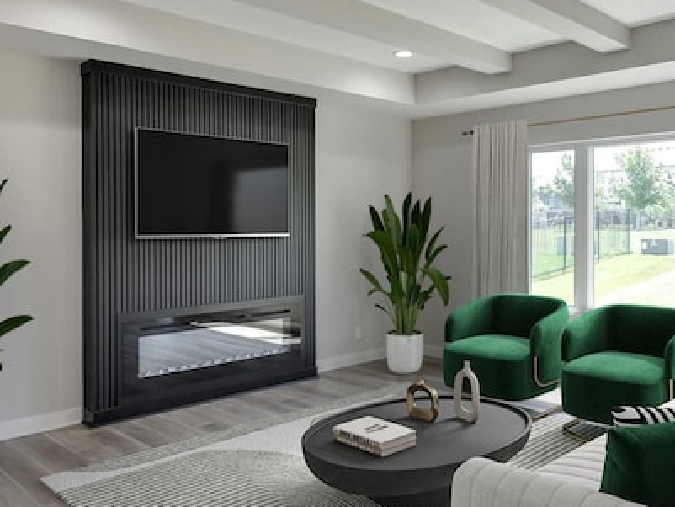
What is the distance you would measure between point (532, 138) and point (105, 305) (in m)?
3.64

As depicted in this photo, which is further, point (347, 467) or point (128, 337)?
point (128, 337)

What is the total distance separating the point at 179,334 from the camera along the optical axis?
474cm

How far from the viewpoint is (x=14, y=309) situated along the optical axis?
4114 mm

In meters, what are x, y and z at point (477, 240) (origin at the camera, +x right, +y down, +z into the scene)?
(1.28, -0.12, 5.77)

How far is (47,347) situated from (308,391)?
1872mm

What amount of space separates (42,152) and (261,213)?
1.60 meters

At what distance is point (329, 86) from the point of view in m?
4.98

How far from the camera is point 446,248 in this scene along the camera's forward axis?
6.20m

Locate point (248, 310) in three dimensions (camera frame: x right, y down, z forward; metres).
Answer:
(-0.69, 0.45, 5.14)

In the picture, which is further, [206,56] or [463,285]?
[463,285]

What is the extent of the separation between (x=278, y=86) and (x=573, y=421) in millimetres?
3203

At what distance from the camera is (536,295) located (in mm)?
5123

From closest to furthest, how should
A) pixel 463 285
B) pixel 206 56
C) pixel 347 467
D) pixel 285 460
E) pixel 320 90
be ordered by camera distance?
pixel 347 467 → pixel 285 460 → pixel 206 56 → pixel 320 90 → pixel 463 285

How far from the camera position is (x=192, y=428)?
4202mm

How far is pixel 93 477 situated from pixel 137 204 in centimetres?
177

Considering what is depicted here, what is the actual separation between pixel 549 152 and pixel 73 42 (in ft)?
12.4

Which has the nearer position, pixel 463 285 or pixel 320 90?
pixel 320 90

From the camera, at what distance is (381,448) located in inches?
106

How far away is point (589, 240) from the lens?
17.0 feet

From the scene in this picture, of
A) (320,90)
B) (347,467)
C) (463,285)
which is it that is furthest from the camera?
(463,285)

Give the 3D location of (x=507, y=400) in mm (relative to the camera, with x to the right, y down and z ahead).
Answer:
(1151, 987, 4293)

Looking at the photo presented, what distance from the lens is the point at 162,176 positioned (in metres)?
4.52
